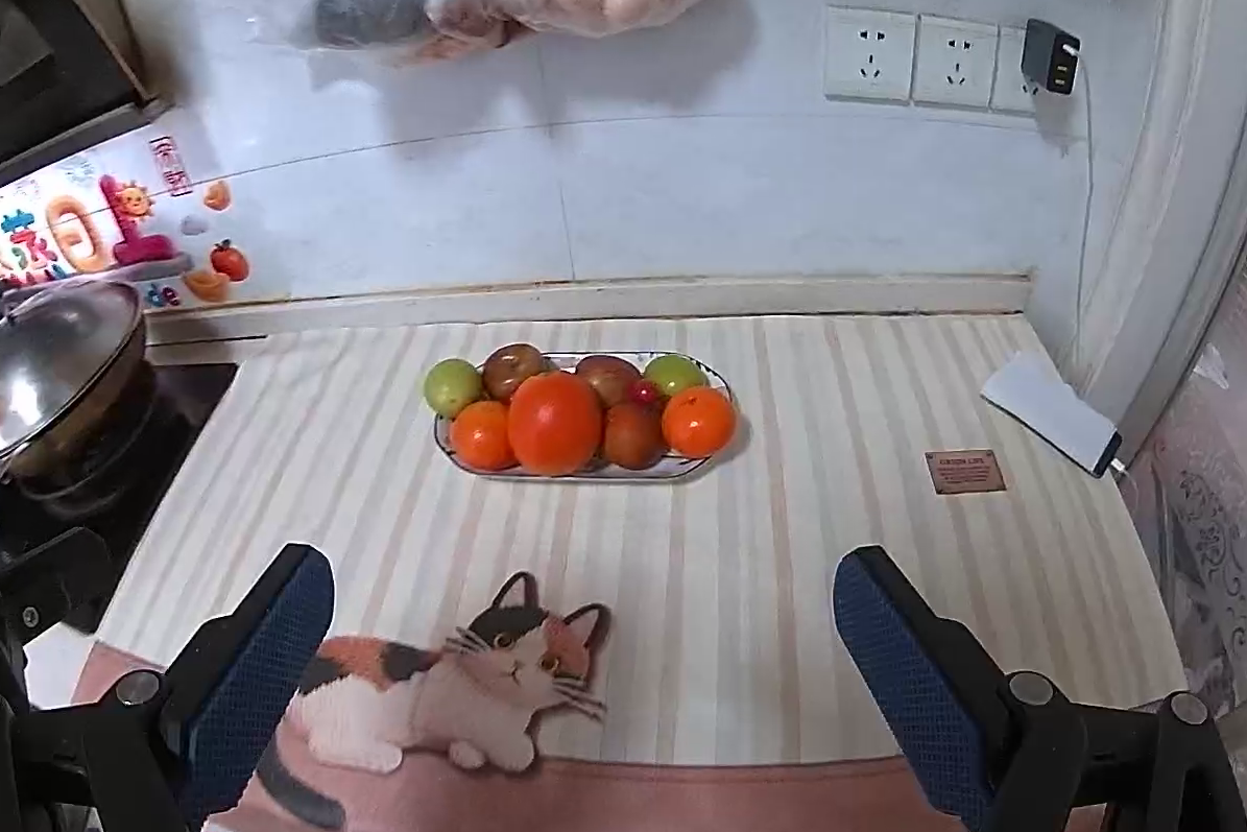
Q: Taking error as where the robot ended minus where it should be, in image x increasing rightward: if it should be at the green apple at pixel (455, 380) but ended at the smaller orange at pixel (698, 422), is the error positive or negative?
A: positive
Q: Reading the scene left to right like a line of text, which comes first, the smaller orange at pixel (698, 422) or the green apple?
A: the green apple
